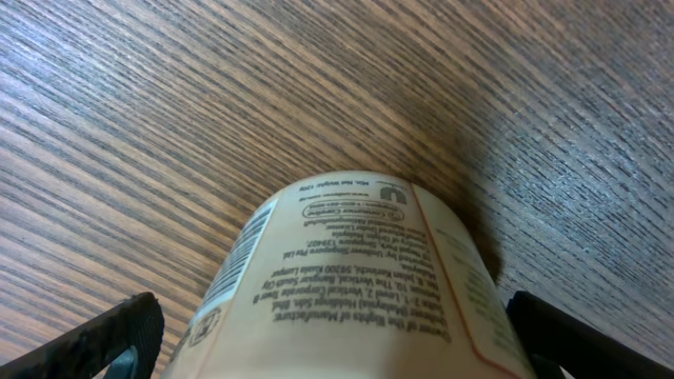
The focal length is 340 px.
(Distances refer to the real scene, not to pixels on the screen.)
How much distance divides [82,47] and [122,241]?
0.06 meters

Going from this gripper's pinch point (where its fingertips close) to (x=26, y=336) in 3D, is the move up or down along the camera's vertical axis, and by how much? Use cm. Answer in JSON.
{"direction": "down", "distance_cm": 2.5}

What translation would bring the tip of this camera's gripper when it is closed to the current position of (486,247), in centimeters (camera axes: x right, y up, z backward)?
(4.3, 1.7, -0.2)

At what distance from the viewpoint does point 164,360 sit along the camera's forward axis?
5.34 inches

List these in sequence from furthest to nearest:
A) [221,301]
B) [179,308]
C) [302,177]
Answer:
[179,308] → [302,177] → [221,301]

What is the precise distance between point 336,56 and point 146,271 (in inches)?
3.63

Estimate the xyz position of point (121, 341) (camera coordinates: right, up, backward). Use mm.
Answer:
(-50, -35, -78)

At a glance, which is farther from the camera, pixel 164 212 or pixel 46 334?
pixel 46 334

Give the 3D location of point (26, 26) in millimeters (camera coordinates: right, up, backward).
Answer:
(-72, 38, -78)

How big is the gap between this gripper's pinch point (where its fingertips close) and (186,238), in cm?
5.0

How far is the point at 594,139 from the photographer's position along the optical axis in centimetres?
8.0

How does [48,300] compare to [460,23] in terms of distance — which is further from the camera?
[48,300]

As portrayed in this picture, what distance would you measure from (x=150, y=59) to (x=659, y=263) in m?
0.14

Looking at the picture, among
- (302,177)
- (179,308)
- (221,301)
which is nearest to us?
(221,301)

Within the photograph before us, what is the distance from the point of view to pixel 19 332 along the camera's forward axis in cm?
13.4

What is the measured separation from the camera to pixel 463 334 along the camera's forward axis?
56mm

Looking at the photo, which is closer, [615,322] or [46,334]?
[615,322]

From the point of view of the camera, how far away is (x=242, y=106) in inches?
3.29

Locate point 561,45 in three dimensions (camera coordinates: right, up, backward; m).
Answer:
(0.048, 0.031, -0.072)

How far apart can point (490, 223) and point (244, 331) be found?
0.07m

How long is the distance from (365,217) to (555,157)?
5.1cm

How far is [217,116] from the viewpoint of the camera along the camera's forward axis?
8.5cm

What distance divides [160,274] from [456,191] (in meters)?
0.10

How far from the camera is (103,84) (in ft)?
0.27

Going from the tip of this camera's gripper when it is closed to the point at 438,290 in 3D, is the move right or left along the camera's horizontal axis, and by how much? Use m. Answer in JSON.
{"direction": "right", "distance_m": 0.019}

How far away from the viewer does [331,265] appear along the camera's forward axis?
6.1cm

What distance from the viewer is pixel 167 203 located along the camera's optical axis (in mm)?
99
